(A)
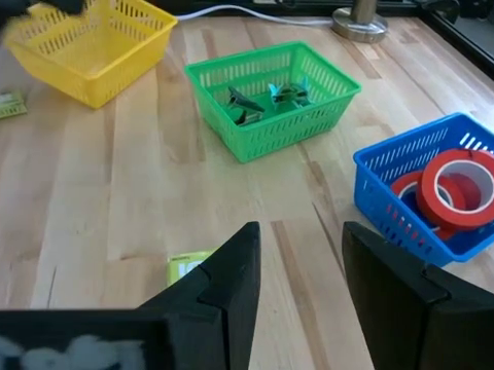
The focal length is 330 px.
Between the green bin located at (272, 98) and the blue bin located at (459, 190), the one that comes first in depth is the blue bin.
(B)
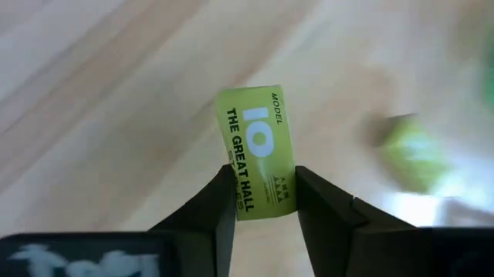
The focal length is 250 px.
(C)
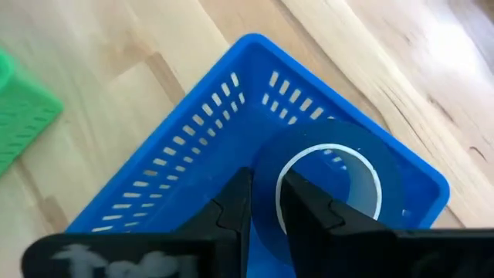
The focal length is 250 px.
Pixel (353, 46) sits 6.9 in from the camera.
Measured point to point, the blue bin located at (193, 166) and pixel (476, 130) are 7.4 in apart.
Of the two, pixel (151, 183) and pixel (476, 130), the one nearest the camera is pixel (151, 183).
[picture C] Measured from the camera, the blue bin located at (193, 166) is 6.2 in away.
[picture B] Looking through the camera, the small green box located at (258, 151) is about 3.8 in away.
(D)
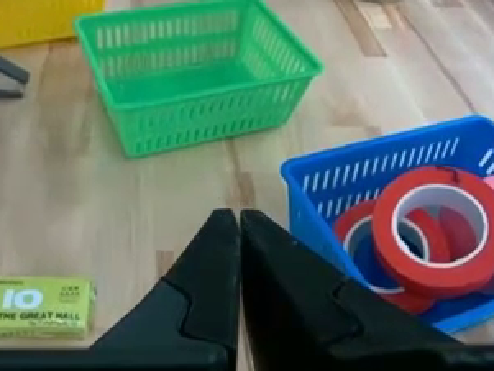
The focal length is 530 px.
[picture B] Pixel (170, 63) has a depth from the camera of 4.9 in.
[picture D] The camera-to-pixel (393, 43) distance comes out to 20.4 in.
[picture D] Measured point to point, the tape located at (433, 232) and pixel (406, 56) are 10.6 in apart.
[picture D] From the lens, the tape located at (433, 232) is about 11.2 in away.
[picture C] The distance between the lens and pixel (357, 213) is 2.7 in.
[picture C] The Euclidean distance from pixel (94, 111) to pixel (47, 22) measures 3.1 in.
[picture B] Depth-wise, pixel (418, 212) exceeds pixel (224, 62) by 1.6 in.
